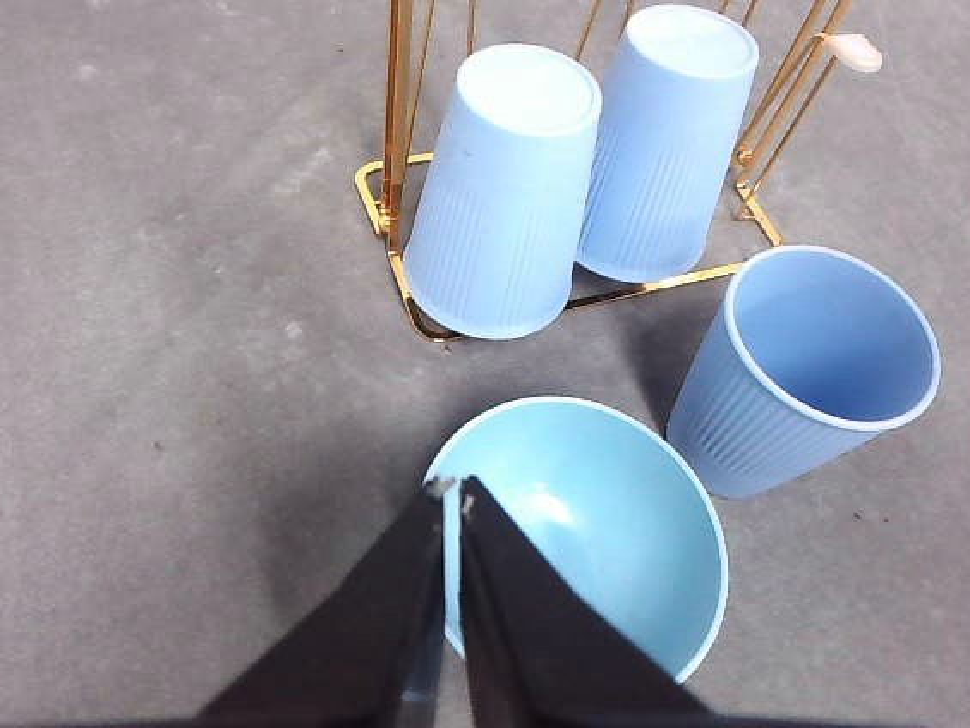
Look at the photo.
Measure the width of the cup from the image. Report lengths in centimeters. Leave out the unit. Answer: 8.3
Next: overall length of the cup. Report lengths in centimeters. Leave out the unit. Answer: 11.6
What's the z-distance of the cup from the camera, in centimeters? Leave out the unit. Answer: 31.4
